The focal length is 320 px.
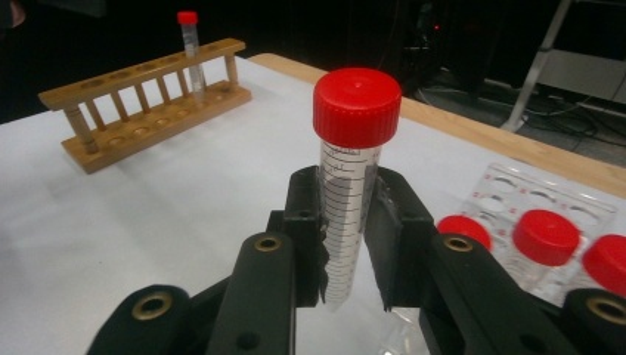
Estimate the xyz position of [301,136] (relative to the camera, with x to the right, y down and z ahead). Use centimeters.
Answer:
(-1.3, -5.1, 40.8)

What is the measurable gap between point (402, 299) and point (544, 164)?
0.407 m

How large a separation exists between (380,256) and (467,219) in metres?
0.060

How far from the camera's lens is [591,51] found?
148.9 cm

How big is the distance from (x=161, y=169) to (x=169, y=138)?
6.6 cm

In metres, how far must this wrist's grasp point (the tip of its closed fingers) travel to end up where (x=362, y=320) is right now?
0.148

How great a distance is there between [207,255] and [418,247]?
231 mm

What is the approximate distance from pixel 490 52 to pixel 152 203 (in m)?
1.569

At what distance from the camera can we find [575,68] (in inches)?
51.65

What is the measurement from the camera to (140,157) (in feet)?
1.236

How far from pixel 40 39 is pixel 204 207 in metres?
0.927

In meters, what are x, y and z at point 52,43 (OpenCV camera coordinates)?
(-0.724, -0.370, 0.886)

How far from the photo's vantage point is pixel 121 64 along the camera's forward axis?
107.0cm

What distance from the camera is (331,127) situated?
0.063 m

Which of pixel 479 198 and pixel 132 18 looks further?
pixel 132 18

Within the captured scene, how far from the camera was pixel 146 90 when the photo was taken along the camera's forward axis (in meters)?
0.515

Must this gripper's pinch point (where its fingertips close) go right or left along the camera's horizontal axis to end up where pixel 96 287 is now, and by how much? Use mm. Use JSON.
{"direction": "left", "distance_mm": 175}

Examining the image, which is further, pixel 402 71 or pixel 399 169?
pixel 402 71

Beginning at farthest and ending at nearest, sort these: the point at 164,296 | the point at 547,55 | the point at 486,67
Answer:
the point at 486,67, the point at 547,55, the point at 164,296

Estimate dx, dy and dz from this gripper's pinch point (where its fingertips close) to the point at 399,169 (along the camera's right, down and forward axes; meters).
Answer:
(0.087, -0.015, 0.242)

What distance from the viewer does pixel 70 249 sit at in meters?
0.274

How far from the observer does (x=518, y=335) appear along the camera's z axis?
45 mm

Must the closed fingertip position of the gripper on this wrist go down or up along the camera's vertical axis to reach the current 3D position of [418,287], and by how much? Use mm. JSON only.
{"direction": "down", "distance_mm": 20}

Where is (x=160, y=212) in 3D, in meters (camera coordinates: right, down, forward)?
(-0.146, 0.034, 0.307)

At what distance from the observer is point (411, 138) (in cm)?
40.2

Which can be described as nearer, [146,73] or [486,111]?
[146,73]

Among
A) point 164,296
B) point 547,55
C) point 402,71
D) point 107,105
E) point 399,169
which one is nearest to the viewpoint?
point 164,296
